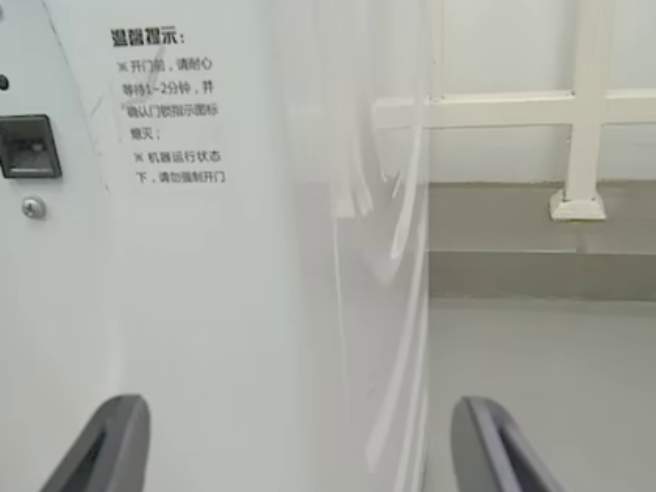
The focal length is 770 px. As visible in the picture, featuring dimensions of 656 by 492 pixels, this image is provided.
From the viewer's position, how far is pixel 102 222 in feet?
0.802

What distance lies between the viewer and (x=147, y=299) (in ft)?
0.810

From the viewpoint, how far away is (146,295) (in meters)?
0.247

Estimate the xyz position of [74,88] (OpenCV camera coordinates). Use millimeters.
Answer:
(-74, -46, 221)

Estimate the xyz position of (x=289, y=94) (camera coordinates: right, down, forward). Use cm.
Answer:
(-1.2, -4.2, 21.7)

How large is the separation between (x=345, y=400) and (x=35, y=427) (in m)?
0.131

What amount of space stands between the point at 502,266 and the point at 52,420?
2.608 ft

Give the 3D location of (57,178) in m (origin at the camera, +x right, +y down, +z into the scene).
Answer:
(-0.092, -0.023, 0.254)

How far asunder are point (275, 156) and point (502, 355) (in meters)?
0.761

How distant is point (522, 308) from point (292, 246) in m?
0.838

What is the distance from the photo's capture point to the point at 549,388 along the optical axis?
866mm

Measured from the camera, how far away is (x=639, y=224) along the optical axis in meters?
1.060

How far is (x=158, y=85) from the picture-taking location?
21.5 centimetres

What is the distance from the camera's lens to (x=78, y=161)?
9.78 inches

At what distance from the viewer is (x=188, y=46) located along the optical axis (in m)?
0.209

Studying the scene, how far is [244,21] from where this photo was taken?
20.3 cm

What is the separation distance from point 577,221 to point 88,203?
91.8cm
